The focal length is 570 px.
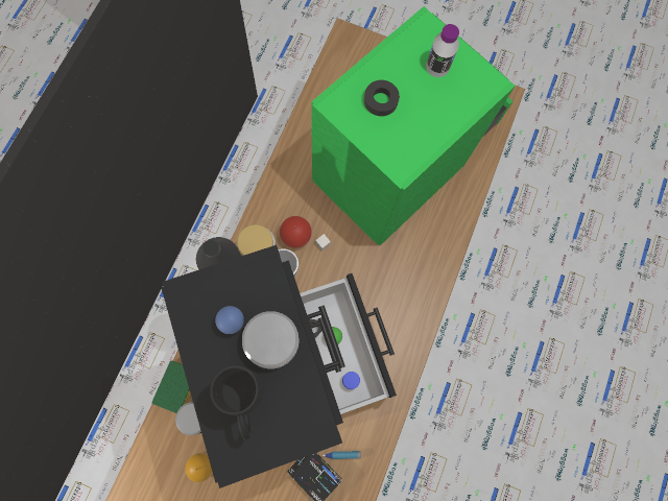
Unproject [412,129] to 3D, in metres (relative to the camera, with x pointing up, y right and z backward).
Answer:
(0.225, 0.147, -1.064)

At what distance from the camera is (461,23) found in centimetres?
233.7

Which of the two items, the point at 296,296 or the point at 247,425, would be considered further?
the point at 296,296

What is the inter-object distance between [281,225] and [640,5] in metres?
1.994

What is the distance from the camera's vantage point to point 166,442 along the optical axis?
127.4 cm

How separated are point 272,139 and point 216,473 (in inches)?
60.48

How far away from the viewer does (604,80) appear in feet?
7.520

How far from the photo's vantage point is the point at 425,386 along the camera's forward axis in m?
1.964

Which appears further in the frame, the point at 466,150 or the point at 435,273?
the point at 435,273

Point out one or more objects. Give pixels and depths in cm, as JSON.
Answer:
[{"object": "ball", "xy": [230, 319], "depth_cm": 85.5}, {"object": "marker", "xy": [343, 455], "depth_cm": 126.4}, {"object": "can", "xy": [270, 339], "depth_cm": 85.7}]

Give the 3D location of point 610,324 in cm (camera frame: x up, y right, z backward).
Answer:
(-26.3, 98.6, -204.1)

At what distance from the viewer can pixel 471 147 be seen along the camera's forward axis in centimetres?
129.8

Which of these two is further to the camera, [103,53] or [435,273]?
[435,273]

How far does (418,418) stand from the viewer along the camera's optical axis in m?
1.936

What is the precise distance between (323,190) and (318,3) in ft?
4.103

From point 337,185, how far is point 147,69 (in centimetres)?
51.9

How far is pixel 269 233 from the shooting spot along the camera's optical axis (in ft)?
4.192

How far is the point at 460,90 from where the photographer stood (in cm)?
108.9
